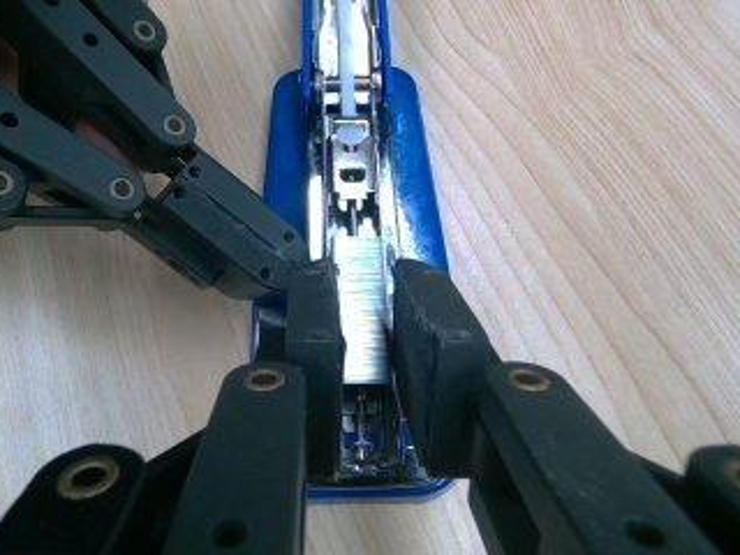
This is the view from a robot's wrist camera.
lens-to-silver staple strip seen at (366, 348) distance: 9.5 cm
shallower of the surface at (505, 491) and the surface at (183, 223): The surface at (505, 491)
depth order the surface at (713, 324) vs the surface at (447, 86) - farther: The surface at (447, 86)
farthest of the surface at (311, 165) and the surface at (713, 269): The surface at (713, 269)
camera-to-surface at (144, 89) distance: 10.6 cm
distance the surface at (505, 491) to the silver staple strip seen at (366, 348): 3.7 cm
